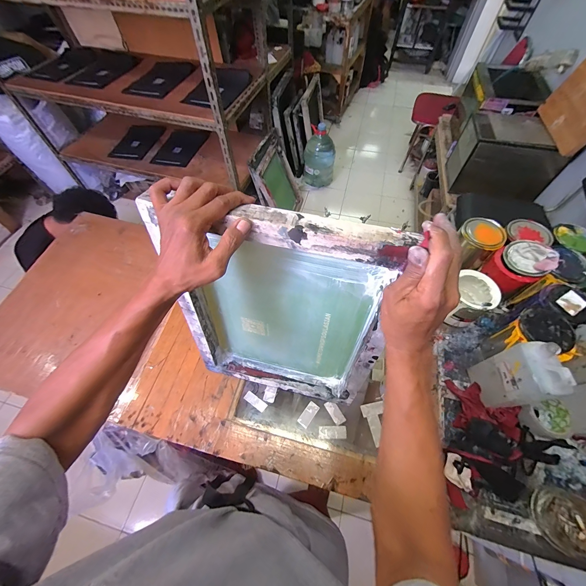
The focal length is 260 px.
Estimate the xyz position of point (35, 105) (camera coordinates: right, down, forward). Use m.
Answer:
(-1.419, -1.033, 1.455)

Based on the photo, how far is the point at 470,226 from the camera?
0.701m

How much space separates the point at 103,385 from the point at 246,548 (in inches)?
10.25

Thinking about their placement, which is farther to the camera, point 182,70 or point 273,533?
point 182,70

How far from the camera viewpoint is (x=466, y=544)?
3.447ft

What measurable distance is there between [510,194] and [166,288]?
146.8 centimetres

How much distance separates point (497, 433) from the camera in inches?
22.18

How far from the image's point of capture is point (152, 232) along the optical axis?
14.33 inches

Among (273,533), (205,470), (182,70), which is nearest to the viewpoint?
(273,533)

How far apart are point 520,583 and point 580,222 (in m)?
1.296

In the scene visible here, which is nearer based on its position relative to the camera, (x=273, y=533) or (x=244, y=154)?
(x=273, y=533)

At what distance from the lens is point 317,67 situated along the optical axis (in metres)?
1.889

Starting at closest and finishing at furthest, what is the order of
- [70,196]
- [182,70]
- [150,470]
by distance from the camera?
1. [150,470]
2. [70,196]
3. [182,70]

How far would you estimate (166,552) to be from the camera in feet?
0.858

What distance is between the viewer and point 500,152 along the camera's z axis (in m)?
1.086

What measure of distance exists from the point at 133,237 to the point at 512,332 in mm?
1077

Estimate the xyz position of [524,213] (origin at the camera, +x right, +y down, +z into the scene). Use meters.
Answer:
(1.013, -0.347, 1.154)

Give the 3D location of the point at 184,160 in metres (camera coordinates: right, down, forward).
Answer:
(-0.702, -0.859, 1.712)

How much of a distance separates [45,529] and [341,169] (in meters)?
2.380

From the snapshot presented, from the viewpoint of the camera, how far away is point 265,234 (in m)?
0.318

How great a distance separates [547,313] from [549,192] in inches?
36.81

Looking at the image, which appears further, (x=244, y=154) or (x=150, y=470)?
(x=244, y=154)

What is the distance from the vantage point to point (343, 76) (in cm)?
218.6
